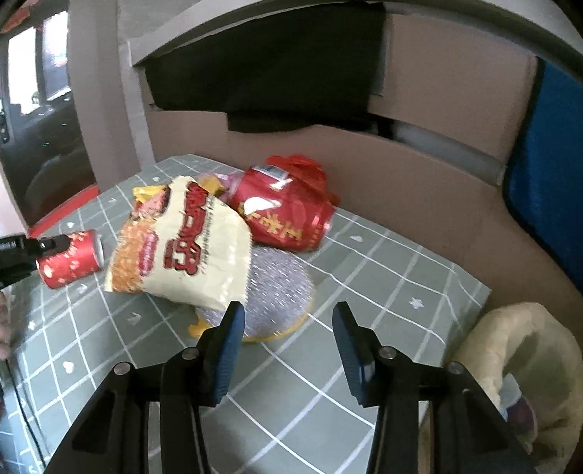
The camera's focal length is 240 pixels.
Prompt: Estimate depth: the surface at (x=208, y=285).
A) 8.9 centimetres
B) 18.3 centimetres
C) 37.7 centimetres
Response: B) 18.3 centimetres

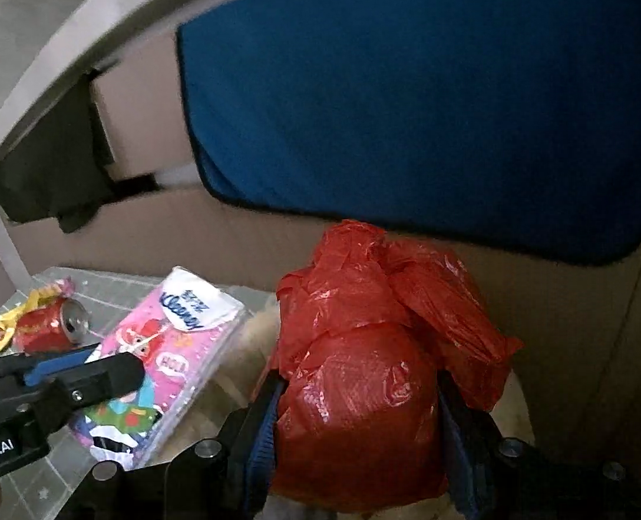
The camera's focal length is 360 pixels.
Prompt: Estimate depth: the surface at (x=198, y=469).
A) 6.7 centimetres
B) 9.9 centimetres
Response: A) 6.7 centimetres

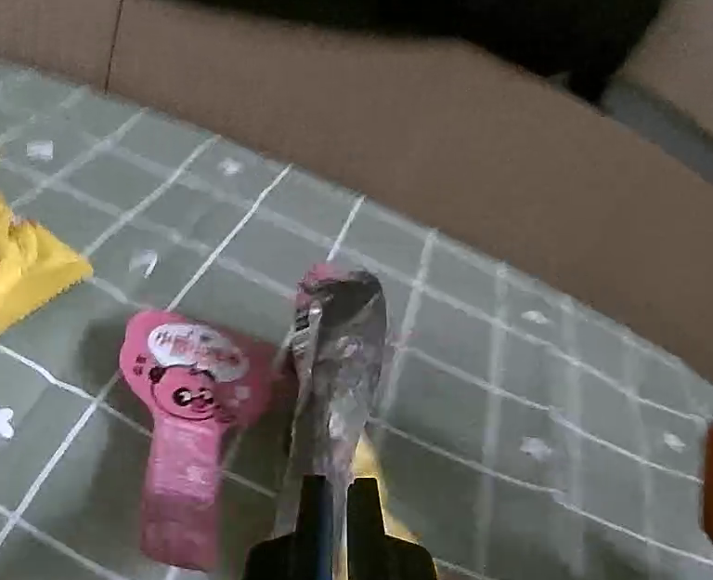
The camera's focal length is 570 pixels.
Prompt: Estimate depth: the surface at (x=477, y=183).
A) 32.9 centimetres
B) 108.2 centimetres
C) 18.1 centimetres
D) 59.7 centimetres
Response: A) 32.9 centimetres

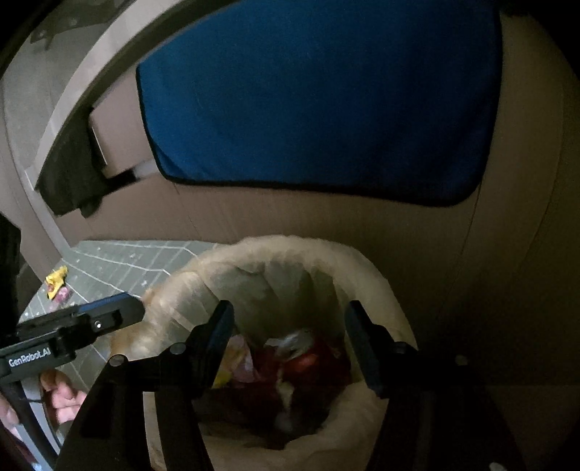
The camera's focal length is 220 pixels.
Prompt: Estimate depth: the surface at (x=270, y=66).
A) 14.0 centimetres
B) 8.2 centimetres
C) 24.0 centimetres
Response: A) 14.0 centimetres

